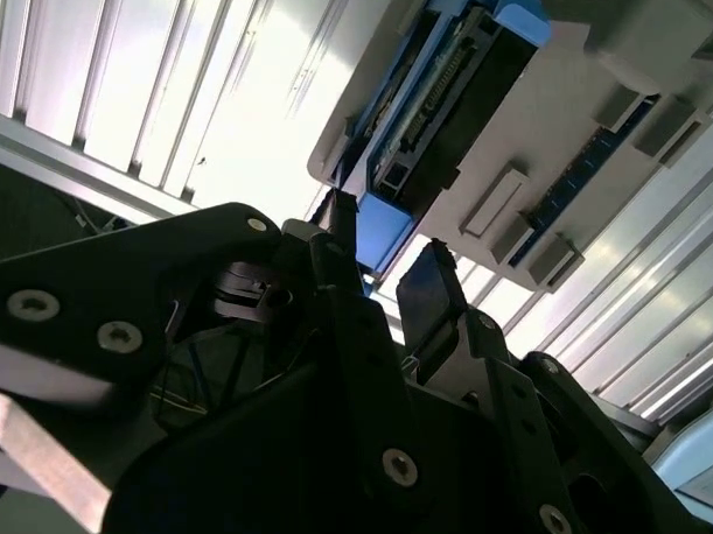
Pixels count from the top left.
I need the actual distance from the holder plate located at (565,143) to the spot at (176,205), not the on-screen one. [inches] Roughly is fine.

Approximately 11 inches.

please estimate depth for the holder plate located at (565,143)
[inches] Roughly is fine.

Approximately 12 inches.

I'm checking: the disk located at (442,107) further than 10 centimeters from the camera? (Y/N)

Y.

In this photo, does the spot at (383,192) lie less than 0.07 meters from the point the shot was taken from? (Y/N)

N.

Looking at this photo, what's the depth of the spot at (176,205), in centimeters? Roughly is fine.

Approximately 34 centimeters.

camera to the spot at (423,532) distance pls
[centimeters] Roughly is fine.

Approximately 6 centimeters.

